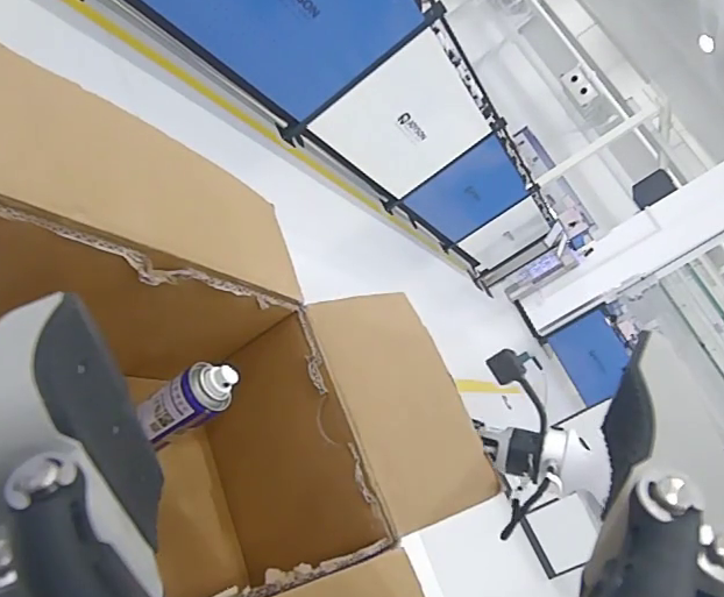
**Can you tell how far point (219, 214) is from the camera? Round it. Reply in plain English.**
Along the camera's viewing axis, point (219, 214) is 48cm out.

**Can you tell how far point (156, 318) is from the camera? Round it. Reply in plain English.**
Along the camera's viewing axis, point (156, 318) is 45cm out.

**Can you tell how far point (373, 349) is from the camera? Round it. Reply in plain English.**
Along the camera's viewing axis, point (373, 349) is 53cm out.

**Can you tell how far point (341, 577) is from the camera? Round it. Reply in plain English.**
Along the camera's viewing axis, point (341, 577) is 36cm out.

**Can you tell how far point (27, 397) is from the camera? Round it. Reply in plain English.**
Along the camera's viewing axis, point (27, 397) is 8cm out.

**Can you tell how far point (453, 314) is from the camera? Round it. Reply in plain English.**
Along the camera's viewing axis, point (453, 314) is 453cm out.

